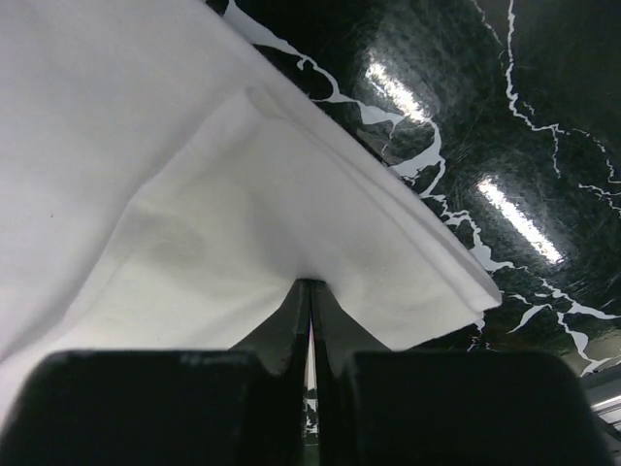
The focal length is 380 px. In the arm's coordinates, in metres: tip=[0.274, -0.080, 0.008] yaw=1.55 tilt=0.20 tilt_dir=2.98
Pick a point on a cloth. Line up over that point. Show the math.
Cloth: pixel (176, 183)
Spot straight below the gripper: (309, 286)
Gap right in the image ≈ -0.040 m
Gap up in the image ≈ 0.049 m
Image right, in the arm's axes = (cos(yaw), sin(yaw)) = (cos(1.55), sin(1.55)) = (0.021, 1.000)
Image up, in the arm's axes = (-sin(yaw), cos(yaw)) = (-1.000, 0.021)
Move = gap right × image right + gap up × image up = -0.040 × (0.021, 1.000) + 0.049 × (-1.000, 0.021) = (-0.050, -0.039) m
Goal = tip + move = (0.274, -0.080) + (-0.050, -0.039) = (0.224, -0.119) m
Length of the move = √((-0.050)² + (-0.039)²) = 0.063 m
Lined up before moving (within 0.02 m)? 0.063 ≥ 0.02, so no
